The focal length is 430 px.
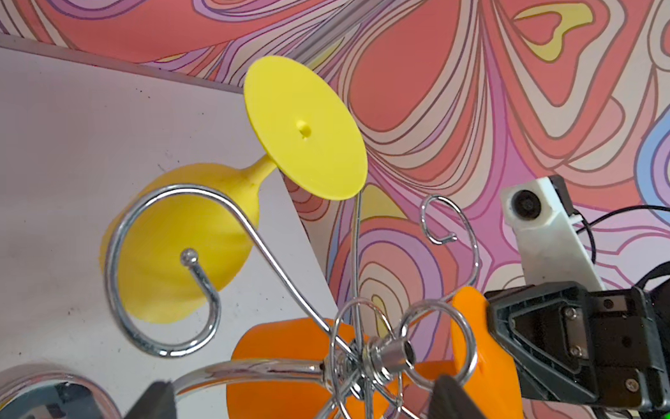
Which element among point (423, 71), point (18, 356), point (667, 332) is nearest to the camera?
point (667, 332)

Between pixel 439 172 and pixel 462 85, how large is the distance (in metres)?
0.147

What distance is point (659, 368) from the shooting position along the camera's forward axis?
27.6 cm

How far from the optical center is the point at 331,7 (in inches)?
31.43

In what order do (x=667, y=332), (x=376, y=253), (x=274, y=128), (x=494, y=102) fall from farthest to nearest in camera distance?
(x=376, y=253)
(x=494, y=102)
(x=667, y=332)
(x=274, y=128)

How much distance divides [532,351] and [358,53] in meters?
0.681

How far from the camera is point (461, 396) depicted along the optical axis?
9.2cm

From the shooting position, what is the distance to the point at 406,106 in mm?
806

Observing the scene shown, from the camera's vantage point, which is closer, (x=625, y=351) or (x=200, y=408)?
(x=625, y=351)

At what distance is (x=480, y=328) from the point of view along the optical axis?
0.252m

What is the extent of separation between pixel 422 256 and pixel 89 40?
645 millimetres

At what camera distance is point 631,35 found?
650mm

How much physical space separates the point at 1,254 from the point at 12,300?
4.2 centimetres

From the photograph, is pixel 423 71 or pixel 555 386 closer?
pixel 555 386

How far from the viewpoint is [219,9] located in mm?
653

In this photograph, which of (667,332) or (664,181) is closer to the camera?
(667,332)

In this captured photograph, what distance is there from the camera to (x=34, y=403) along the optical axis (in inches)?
13.97

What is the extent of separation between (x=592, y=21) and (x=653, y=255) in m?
0.335

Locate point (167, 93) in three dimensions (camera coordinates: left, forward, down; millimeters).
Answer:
(276, 666, -179)

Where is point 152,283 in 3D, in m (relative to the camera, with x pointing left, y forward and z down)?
(0.112, 0.258, 0.041)

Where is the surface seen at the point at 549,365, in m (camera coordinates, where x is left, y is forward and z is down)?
(-0.125, 0.277, 0.084)

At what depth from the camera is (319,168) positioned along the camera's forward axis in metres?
0.194

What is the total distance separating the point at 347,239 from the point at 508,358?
627mm
